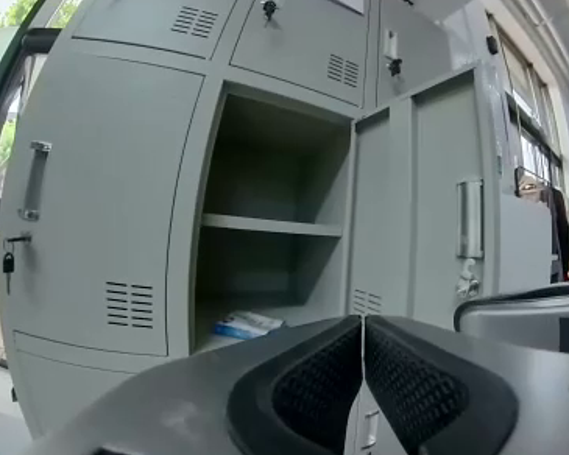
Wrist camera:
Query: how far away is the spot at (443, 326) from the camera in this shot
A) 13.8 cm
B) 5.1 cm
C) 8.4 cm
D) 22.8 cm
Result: D
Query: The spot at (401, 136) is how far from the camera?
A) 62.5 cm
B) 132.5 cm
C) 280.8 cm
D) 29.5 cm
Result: D
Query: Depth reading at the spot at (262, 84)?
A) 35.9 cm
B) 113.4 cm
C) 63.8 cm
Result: A
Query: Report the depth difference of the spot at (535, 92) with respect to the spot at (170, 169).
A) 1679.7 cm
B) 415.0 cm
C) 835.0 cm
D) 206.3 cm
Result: D
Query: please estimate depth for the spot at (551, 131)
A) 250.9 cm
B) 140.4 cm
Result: A
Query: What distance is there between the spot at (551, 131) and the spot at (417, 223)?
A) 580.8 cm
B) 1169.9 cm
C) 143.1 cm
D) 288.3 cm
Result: A
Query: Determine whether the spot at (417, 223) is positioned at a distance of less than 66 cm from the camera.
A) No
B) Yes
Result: B
